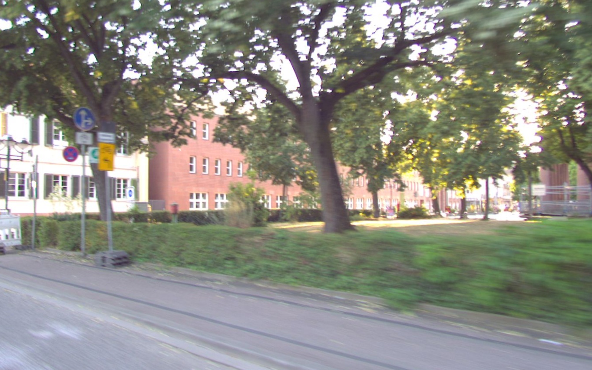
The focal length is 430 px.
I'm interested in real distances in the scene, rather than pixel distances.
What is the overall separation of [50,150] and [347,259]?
86.9 feet

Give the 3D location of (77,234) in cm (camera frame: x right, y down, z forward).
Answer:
(-606, 134, 1145)

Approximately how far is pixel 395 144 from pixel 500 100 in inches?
747

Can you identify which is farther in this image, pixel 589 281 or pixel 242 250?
pixel 242 250

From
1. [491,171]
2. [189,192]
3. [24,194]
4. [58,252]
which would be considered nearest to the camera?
[58,252]

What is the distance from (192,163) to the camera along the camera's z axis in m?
37.1

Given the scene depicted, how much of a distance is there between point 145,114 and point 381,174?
878 inches

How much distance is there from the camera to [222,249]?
805 cm

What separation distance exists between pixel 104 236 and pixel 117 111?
5147 mm

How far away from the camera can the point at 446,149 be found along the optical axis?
31077 millimetres

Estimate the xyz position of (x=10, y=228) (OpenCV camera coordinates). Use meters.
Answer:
(-9.16, 1.36, 13.03)

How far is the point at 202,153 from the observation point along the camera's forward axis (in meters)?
37.4

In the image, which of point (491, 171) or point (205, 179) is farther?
point (205, 179)

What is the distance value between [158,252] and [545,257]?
24.9ft

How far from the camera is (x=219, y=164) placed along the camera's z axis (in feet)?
129

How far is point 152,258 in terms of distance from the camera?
9.41 meters

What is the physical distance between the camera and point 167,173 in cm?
3431

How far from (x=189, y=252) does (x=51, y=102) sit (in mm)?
5679

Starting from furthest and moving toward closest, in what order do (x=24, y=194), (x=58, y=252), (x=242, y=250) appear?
1. (x=24, y=194)
2. (x=58, y=252)
3. (x=242, y=250)

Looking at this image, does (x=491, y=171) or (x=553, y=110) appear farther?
(x=553, y=110)

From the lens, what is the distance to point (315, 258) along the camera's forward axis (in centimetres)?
681

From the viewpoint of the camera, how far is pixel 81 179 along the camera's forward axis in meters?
28.4

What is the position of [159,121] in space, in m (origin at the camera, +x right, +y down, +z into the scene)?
(-5.30, -2.38, 16.36)
